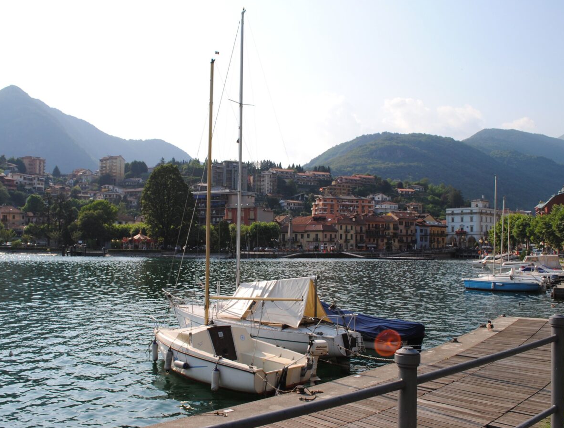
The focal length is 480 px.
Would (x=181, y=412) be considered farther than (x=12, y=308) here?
No

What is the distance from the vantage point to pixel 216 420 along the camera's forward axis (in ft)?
30.4

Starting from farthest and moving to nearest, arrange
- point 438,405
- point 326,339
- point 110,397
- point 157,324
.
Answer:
1. point 157,324
2. point 326,339
3. point 110,397
4. point 438,405

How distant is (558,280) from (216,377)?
46.5 metres

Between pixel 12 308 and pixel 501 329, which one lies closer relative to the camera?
pixel 501 329

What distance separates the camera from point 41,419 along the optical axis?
1302 centimetres

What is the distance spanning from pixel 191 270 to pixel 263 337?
5198 centimetres

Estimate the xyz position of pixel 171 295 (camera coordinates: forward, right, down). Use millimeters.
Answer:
(23145, -5356, 3934)

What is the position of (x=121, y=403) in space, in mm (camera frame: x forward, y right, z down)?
(14097, -4721, 5595)

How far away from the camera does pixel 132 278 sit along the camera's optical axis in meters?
54.3

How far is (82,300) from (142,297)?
14.4ft

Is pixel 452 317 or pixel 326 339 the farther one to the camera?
pixel 452 317

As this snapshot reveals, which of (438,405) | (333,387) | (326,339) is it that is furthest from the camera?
(326,339)

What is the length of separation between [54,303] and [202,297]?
1041cm

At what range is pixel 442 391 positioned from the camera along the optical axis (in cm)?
1069

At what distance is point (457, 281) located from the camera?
56790 millimetres

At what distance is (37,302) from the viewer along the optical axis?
34203 mm

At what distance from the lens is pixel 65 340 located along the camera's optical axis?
2237cm

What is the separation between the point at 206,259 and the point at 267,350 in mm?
4607

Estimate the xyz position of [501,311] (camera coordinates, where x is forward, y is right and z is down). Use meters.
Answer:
(33.01, 15.14, 6.77)

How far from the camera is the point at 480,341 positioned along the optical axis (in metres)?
17.2

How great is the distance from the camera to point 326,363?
18372mm

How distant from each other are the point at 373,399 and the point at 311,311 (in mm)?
9320
